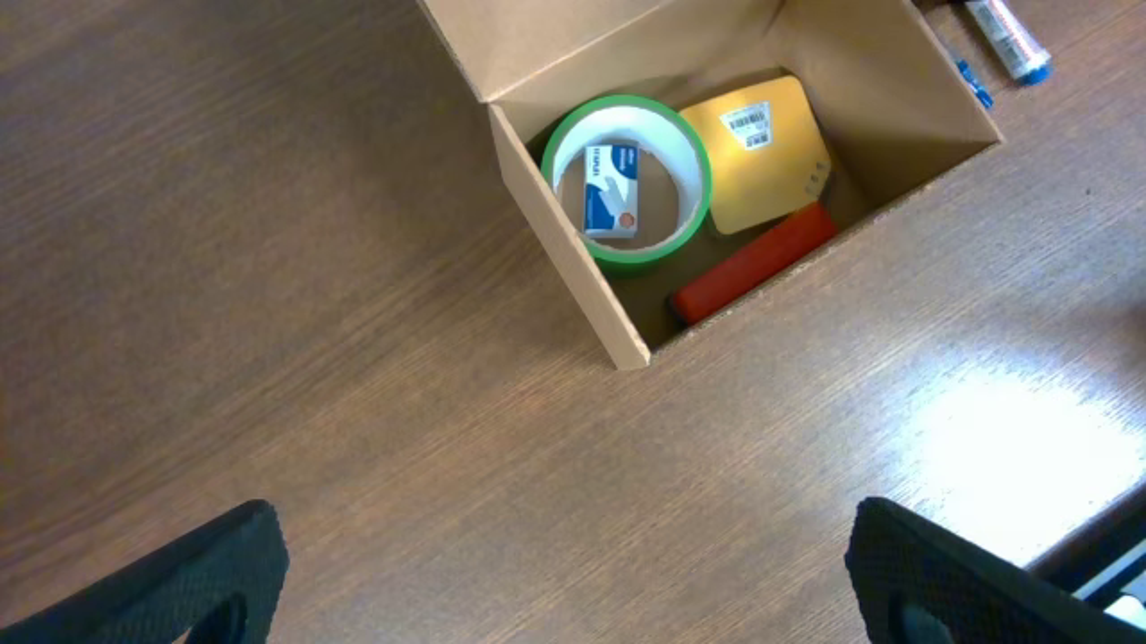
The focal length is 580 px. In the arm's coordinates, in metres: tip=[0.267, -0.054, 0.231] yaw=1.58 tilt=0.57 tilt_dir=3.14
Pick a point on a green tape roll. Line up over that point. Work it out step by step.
Green tape roll: at (618, 117)
Where the gripper would land: (566, 428)
Offset right in the image ≈ 0.027 m
Offset up in the image ≈ 0.170 m
Image right, in the arm's axes = (cos(yaw), sin(yaw)) = (cos(1.58), sin(1.58)) = (-0.009, 1.000)
Image up, in the arm's axes = (-sin(yaw), cos(yaw)) = (-1.000, -0.009)
Move = offset right × image right + offset up × image up = 0.027 × (-0.009, 1.000) + 0.170 × (-1.000, -0.009) = (-0.170, 0.025) m
New position = tip + move = (0.267, -0.054) + (-0.170, 0.025) = (0.097, -0.029) m
Distance to move = √((-0.170)² + 0.025²) = 0.172 m
Lined up already (within 0.02 m)? 0.172 ≥ 0.02, so no
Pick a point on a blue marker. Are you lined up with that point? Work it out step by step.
Blue marker: at (1025, 56)
Where the gripper would land: (566, 428)
Offset right in the image ≈ 0.282 m
Offset up in the image ≈ 0.231 m
Image right, in the arm's axes = (cos(yaw), sin(yaw)) = (cos(1.58), sin(1.58)) = (-0.009, 1.000)
Image up, in the arm's axes = (-sin(yaw), cos(yaw)) = (-1.000, -0.009)
Move = offset right × image right + offset up × image up = 0.282 × (-0.009, 1.000) + 0.231 × (-1.000, -0.009) = (-0.234, 0.280) m
New position = tip + move = (0.267, -0.054) + (-0.234, 0.280) = (0.033, 0.226) m
Distance to move = √((-0.234)² + 0.280²) = 0.365 m
Lined up (within 0.02 m)? 0.365 ≥ 0.02, so no
